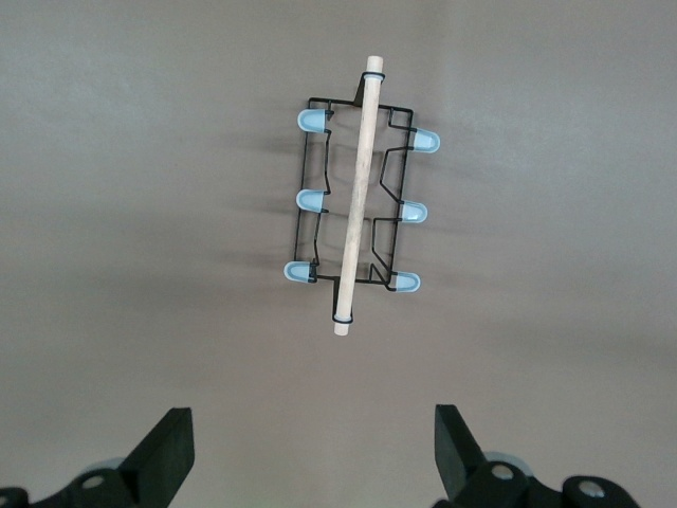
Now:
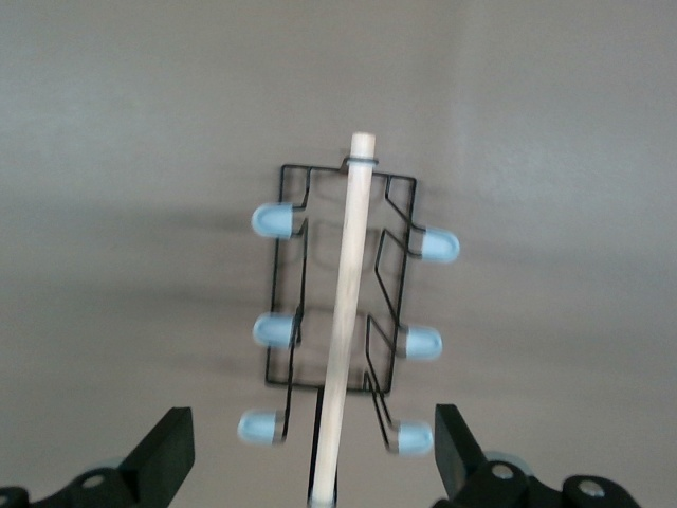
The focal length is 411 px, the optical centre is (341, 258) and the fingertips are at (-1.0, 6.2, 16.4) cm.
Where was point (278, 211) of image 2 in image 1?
[315, 114]
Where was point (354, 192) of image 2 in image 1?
[368, 95]
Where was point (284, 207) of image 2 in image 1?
[319, 112]
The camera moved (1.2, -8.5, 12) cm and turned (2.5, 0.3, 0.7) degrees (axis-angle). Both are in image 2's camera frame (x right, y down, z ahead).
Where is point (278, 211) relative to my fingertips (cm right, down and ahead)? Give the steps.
In image 1: (315, 114)
Lens distortion: small
Without the rotation = (315, 114) rotated by (-2.5, -0.3, -0.7) degrees = (312, 134)
Disparity in y = 134 − 211 = -77 px
Pixels from centre = 134 − 258 = -124 px
Depth = (focal length × move down − pixels from centre × move ahead) ÷ disparity = (411 × (-8.5) − (-124) × 12) ÷ (-77) = (-3493.5 − (-1488)) ÷ (-77) = -2005.5 ÷ (-77) = 26.0 cm
Right of the camera = (x − centre x) × depth ÷ focal length = (278 − 341) × 26.0 ÷ 411 = -4.0 cm
Down from the camera = (y − centre y) × depth ÷ focal length = (211 − 258) × 26.0 ÷ 411 = -3.0 cm
From the fingertips = (right, down, depth) − fingertips = (-4.0, -3.0, 26.0) − (-1.0, 6.2, 16.4) = (-3.0, -9.2, 9.6) cm
Would the fingertips close on that exact spot? no
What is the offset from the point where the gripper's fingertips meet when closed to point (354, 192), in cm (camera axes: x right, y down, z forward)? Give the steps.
In image 1: (368, 95)
Lens distortion: small
Without the rotation = (368, 95) rotated by (-2.5, -0.3, -0.7) degrees = (364, 115)
Disparity in y = 115 − 192 = -77 px
Pixels from centre = 115 − 258 = -143 px
Depth = (focal length × move down − pixels from centre × move ahead) ÷ disparity = (411 × (-8.5) − (-143) × 12) ÷ (-77) = (-3493.5 − (-1716)) ÷ (-77) = -1777.5 ÷ (-77) = 23.1 cm
Right of the camera = (x − centre x) × depth ÷ focal length = (354 − 341) × 23.1 ÷ 411 = 0.7 cm
Down from the camera = (y − centre y) × depth ÷ focal length = (192 − 258) × 23.1 ÷ 411 = -3.7 cm
From the fingertips = (right, down, depth) − fingertips = (0.7, -3.7, 23.1) − (-1.0, 6.2, 16.4) = (1.7, -9.9, 6.7) cm
Would the fingertips close on that exact spot? no
